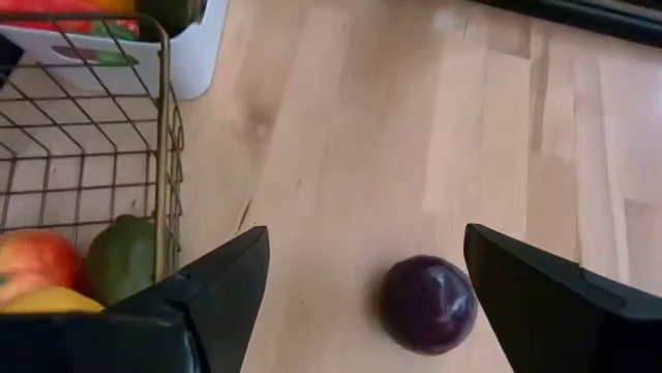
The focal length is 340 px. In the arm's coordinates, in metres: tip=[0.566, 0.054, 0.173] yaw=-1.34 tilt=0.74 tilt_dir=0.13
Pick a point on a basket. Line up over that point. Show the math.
Basket: pixel (89, 135)
Where the gripper would land: (324, 290)
Error right in the picture: about -0.199 m
Error up in the picture: about 0.121 m
Picture right, in the arm's axes = (cos(yaw), sin(yaw)) = (cos(-1.34), sin(-1.34)) = (0.229, -0.973)
Picture up, in the arm's axes = (-sin(yaw), cos(yaw)) = (0.973, 0.229)
Move = error right * picture right + error up * picture up = -0.199 * (0.229, -0.973) + 0.121 * (0.973, 0.229) = (0.072, 0.221) m
Target = tip + move = (0.566, 0.054) + (0.072, 0.221) = (0.638, 0.275) m
Length of the move = sqrt(0.072^2 + 0.221^2) = 0.232 m
Lined up before the move (within 0.02 m)? 0.232 >= 0.02, so no
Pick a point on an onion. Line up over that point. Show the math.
Onion: pixel (428, 304)
Where the gripper would land: (324, 290)
Error right in the picture: about 0.064 m
Error up in the picture: about -0.012 m
Picture right, in the arm's axes = (cos(yaw), sin(yaw)) = (cos(-1.34), sin(-1.34)) = (0.229, -0.973)
Picture up, in the arm's axes = (-sin(yaw), cos(yaw)) = (0.973, 0.229)
Move = error right * picture right + error up * picture up = 0.064 * (0.229, -0.973) + (-0.012) * (0.973, 0.229) = (0.003, -0.065) m
Target = tip + move = (0.566, 0.054) + (0.003, -0.065) = (0.569, -0.011) m
Length of the move = sqrt(0.003^2 + (-0.065)^2) = 0.065 m
Lined up before the move (within 0.02 m)? 0.065 >= 0.02, so no
